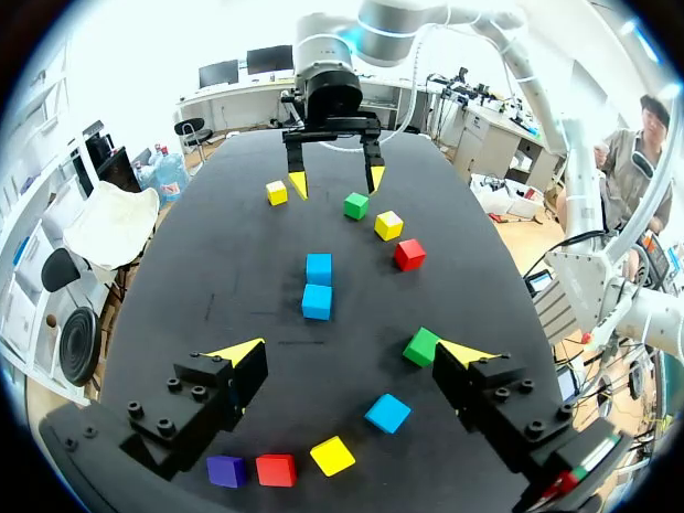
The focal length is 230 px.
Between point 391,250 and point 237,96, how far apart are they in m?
3.294

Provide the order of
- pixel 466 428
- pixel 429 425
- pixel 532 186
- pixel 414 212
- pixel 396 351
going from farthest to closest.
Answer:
pixel 532 186
pixel 414 212
pixel 396 351
pixel 429 425
pixel 466 428

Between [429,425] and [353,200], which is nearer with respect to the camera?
[429,425]

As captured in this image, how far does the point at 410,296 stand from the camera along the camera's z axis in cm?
29.8

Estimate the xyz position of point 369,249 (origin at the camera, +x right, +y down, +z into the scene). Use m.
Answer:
(0.040, -0.010, 0.347)

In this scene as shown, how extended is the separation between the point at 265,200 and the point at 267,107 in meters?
2.959

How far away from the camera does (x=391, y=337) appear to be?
259 millimetres

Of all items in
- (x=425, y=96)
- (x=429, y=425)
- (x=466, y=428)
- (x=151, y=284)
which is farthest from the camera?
(x=425, y=96)

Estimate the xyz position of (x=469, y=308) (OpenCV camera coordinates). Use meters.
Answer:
(0.178, 0.073, 0.286)

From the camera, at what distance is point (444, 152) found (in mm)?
2290

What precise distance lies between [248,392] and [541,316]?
0.751 metres

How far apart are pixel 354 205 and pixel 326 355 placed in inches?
9.19

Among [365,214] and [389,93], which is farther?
[389,93]

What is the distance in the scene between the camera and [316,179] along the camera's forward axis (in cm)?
46.5

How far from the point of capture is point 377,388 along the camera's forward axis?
0.719 feet

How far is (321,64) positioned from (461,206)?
38.2cm

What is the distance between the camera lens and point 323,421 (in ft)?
0.634

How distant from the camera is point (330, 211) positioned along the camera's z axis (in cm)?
39.9

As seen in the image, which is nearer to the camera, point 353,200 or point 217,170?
point 353,200

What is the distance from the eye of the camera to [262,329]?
257 millimetres

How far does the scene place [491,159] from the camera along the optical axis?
1.594 meters

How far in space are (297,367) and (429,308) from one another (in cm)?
18.2

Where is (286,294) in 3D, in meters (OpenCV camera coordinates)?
(-0.072, 0.048, 0.291)
